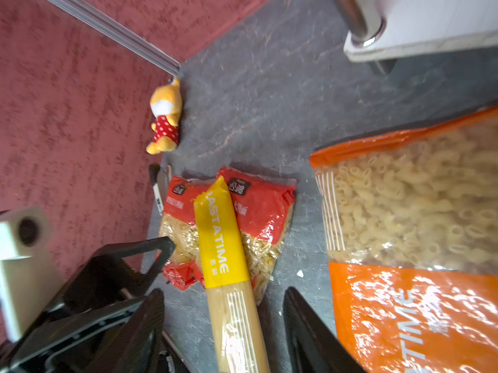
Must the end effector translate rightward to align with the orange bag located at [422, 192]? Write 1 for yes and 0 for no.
1

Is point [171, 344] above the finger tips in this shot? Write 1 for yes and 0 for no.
0

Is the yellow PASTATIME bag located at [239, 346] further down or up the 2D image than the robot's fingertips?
down

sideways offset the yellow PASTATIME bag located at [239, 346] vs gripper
right: 2.7 centimeters

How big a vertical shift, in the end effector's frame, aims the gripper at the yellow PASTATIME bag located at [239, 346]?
down: 22.4 centimeters

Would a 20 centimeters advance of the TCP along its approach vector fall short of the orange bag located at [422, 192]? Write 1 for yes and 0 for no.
0

